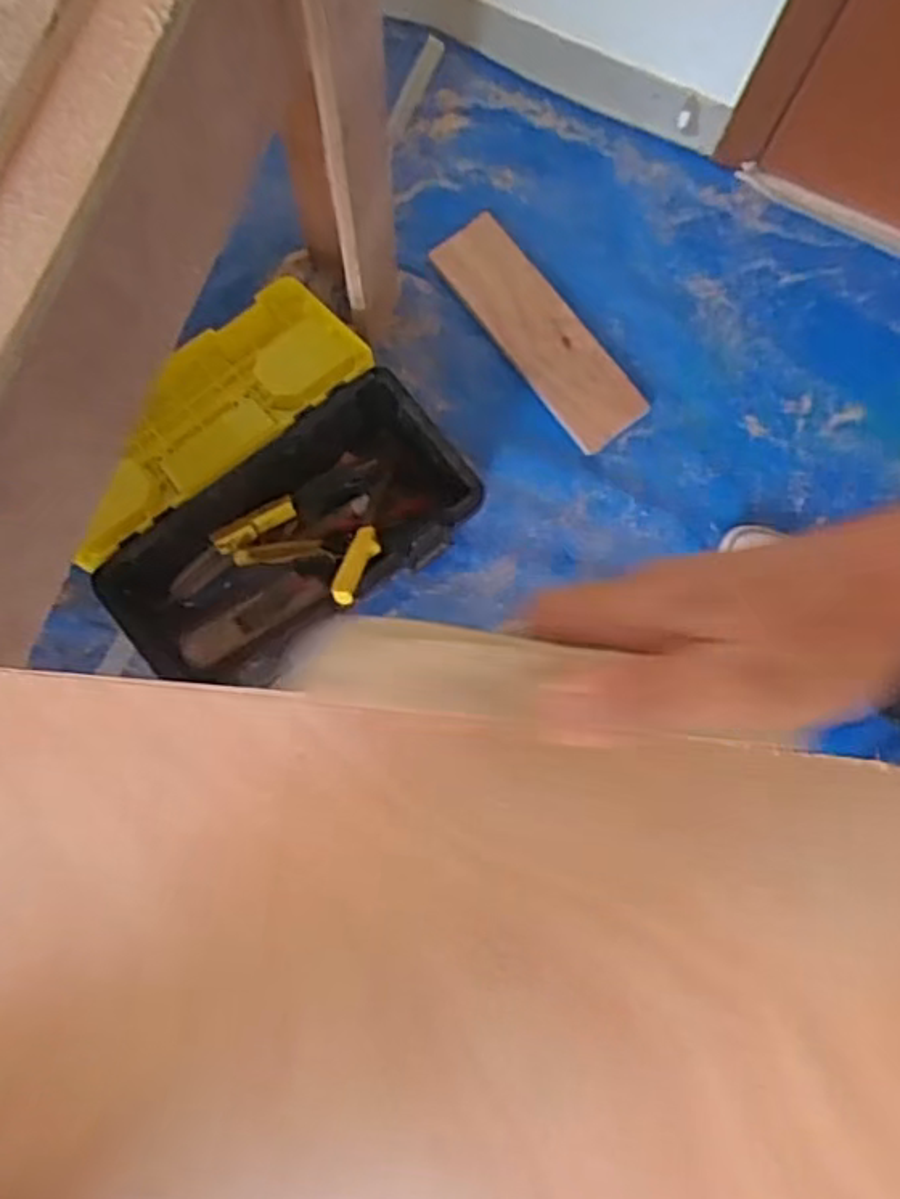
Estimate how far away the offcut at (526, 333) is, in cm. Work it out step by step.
Endpoints: (457, 231), (623, 434)
Actual size ≈ 34.4 cm
Apparent size = √((623 − 457)² + (434 − 231)²) = 262 px
Focal length ≈ 920 px
Depth = focal length × actual size ÷ apparent size = 920 × 34.4 ÷ 262 = 120.8 cm
